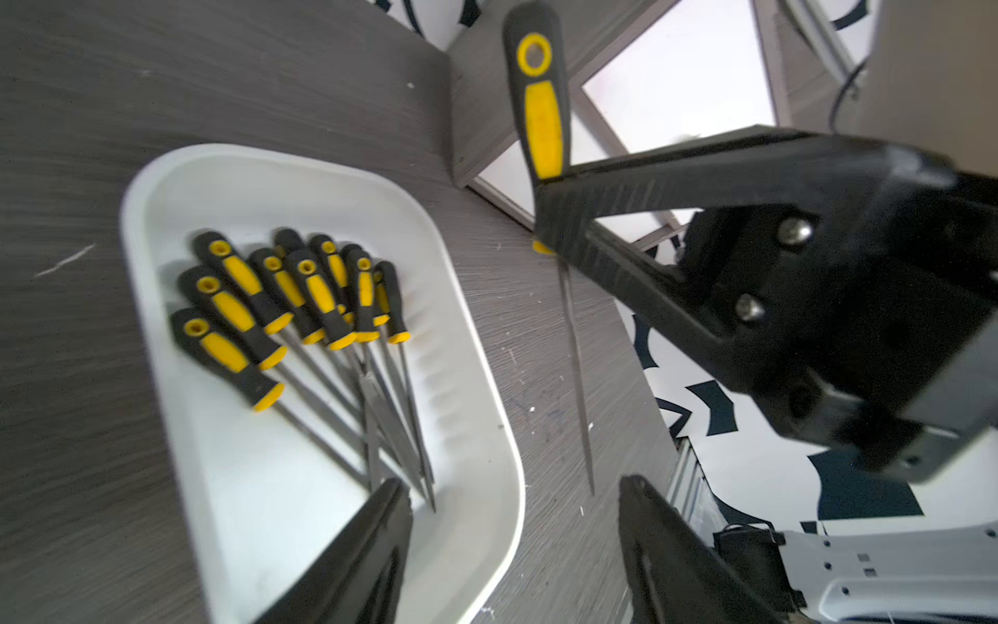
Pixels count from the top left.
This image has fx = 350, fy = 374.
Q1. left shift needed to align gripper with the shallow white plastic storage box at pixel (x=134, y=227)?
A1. yes

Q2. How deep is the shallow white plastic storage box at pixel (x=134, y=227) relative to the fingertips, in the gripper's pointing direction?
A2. Something like 0.068 m.

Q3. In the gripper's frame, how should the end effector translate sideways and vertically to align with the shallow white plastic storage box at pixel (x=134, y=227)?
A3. You'd move 0.143 m left and 0.051 m up.

